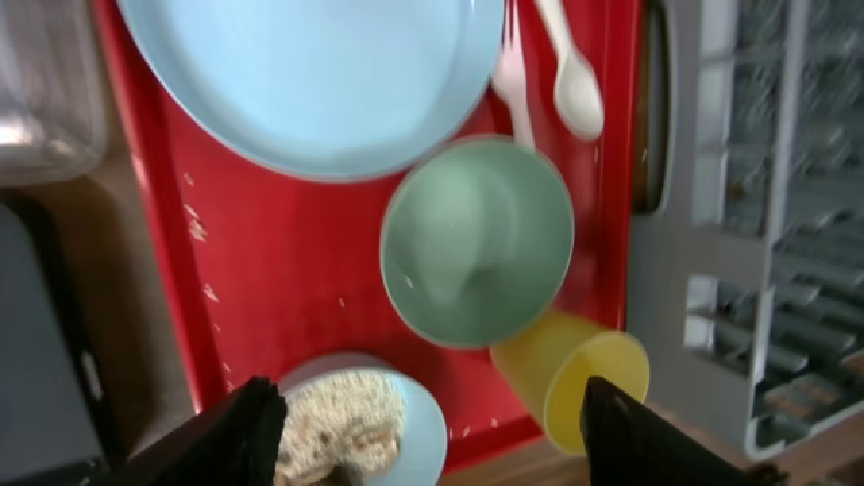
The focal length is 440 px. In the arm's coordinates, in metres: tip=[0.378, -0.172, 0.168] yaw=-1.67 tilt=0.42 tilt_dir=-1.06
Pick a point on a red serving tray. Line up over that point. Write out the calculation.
Red serving tray: at (284, 261)
Spot straight below the gripper: (327, 238)
Gap right in the picture ~ -0.025 m
Gap up in the picture ~ -0.012 m
Picture right, in the arm's axes = (cos(yaw), sin(yaw)) = (cos(-1.67), sin(-1.67)) = (-0.099, -0.995)
Picture up, in the arm's axes = (-sin(yaw), cos(yaw)) = (0.995, -0.099)
Move = gap right * picture right + gap up * picture up = -0.025 * (-0.099, -0.995) + (-0.012) * (0.995, -0.099) = (-0.009, 0.026) m
Target = tip + move = (0.378, -0.172) + (-0.009, 0.026) = (0.369, -0.146) m
Distance to move = sqrt((-0.009)**2 + 0.026**2) = 0.028 m
Lined up to begin with (within 0.02 m)? 0.028 >= 0.02, so no
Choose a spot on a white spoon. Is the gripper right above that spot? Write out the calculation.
White spoon: at (577, 89)
Spot straight below the gripper: (327, 238)
Gap right in the picture ~ 0.162 m
Gap up in the picture ~ 0.092 m
Picture right, in the arm's axes = (cos(yaw), sin(yaw)) = (cos(-1.67), sin(-1.67)) = (-0.099, -0.995)
Picture up, in the arm's axes = (-sin(yaw), cos(yaw)) = (0.995, -0.099)
Move = gap right * picture right + gap up * picture up = 0.162 * (-0.099, -0.995) + 0.092 * (0.995, -0.099) = (0.076, -0.170) m
Target = tip + move = (0.378, -0.172) + (0.076, -0.170) = (0.454, -0.342) m
Distance to move = sqrt(0.076**2 + (-0.170)**2) = 0.186 m
Lined up (within 0.02 m)? 0.186 >= 0.02, so no
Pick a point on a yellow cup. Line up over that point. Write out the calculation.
Yellow cup: at (569, 350)
Spot straight below the gripper: (327, 238)
Gap right in the picture ~ 0.117 m
Gap up in the picture ~ -0.053 m
Picture right, in the arm's axes = (cos(yaw), sin(yaw)) = (cos(-1.67), sin(-1.67)) = (-0.099, -0.995)
Picture up, in the arm's axes = (-sin(yaw), cos(yaw)) = (0.995, -0.099)
Move = gap right * picture right + gap up * picture up = 0.117 * (-0.099, -0.995) + (-0.053) * (0.995, -0.099) = (-0.064, -0.111) m
Target = tip + move = (0.378, -0.172) + (-0.064, -0.111) = (0.314, -0.283) m
Distance to move = sqrt((-0.064)**2 + (-0.111)**2) = 0.128 m
Lined up to begin with (within 0.02 m)? 0.128 >= 0.02, so no
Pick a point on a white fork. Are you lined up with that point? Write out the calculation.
White fork: at (508, 78)
Spot straight below the gripper: (327, 238)
Gap right in the picture ~ 0.111 m
Gap up in the picture ~ 0.095 m
Picture right, in the arm's axes = (cos(yaw), sin(yaw)) = (cos(-1.67), sin(-1.67)) = (-0.099, -0.995)
Picture up, in the arm's axes = (-sin(yaw), cos(yaw)) = (0.995, -0.099)
Move = gap right * picture right + gap up * picture up = 0.111 * (-0.099, -0.995) + 0.095 * (0.995, -0.099) = (0.084, -0.120) m
Target = tip + move = (0.378, -0.172) + (0.084, -0.120) = (0.462, -0.292) m
Distance to move = sqrt(0.084**2 + (-0.120)**2) = 0.146 m
Lined up (within 0.02 m)? 0.146 >= 0.02, so no
